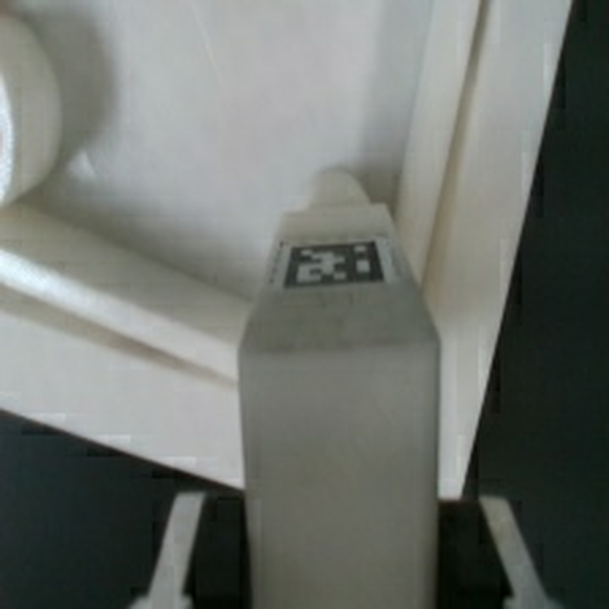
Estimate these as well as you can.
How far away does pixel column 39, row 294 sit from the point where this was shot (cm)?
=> Close to 13.2 centimeters.
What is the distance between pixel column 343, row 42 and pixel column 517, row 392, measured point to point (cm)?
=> About 10.2 centimeters, straight-line.
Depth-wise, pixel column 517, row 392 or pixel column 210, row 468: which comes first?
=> pixel column 210, row 468
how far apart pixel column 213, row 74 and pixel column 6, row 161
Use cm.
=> Close to 6.2 centimeters.
